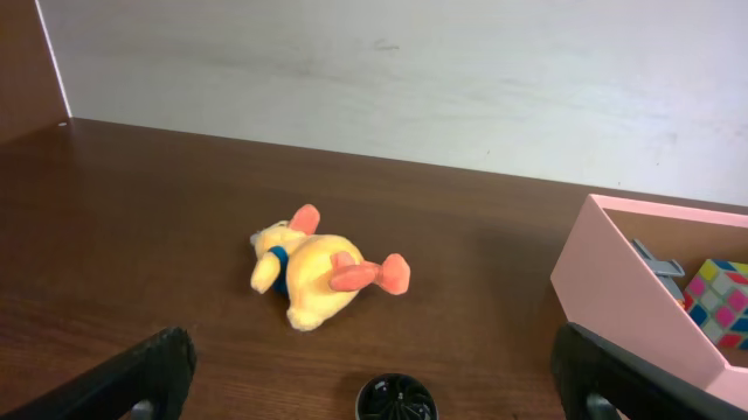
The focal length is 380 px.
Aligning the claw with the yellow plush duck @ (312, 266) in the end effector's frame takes 0.049 m to the left and 0.098 m down.
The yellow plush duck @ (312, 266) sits 0.209 m from the gripper's fingertips.
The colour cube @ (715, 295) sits 0.401 m from the gripper's fingertips.
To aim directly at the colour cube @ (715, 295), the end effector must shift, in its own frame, down.
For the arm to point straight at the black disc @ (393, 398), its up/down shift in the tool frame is 0.141 m down.
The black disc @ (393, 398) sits 0.170 m from the gripper's fingertips.
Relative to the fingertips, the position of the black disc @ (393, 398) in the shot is lower.
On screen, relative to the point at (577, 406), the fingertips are higher.
